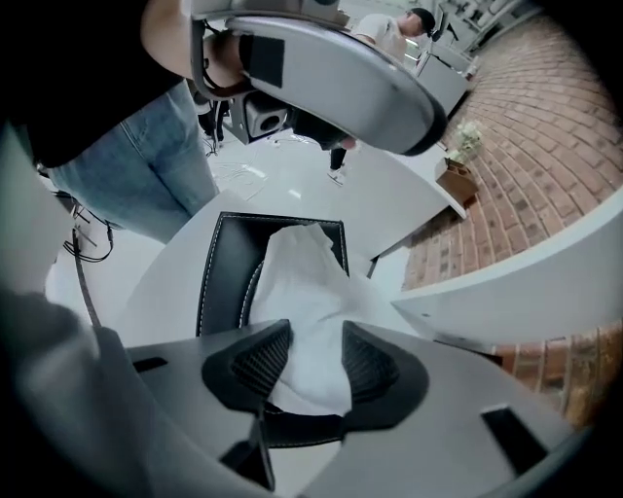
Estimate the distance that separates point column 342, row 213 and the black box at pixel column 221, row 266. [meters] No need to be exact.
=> 0.81
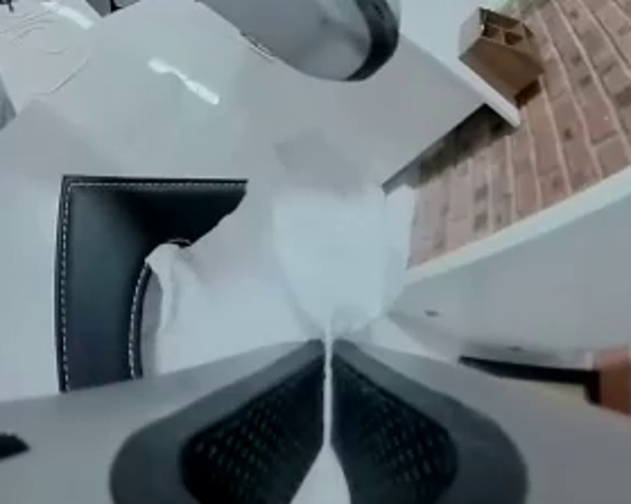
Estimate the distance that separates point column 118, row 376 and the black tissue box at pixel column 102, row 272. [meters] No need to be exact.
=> 0.05
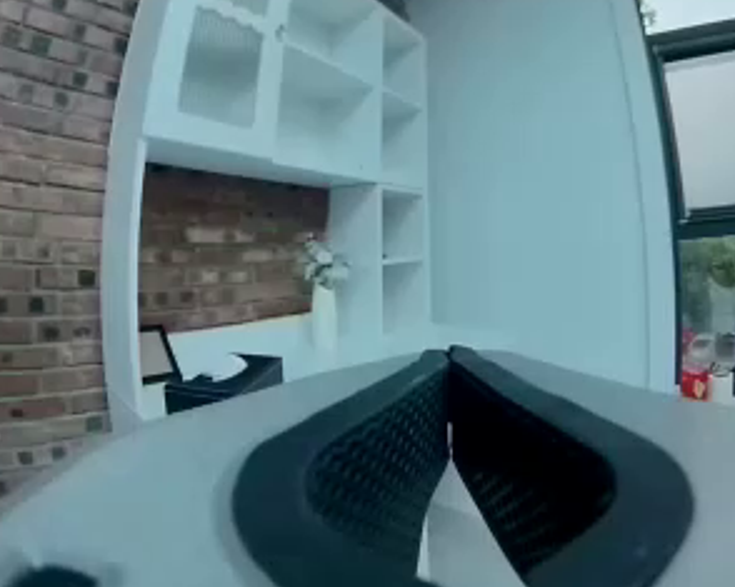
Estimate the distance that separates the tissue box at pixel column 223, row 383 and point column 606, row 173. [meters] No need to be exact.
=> 1.32
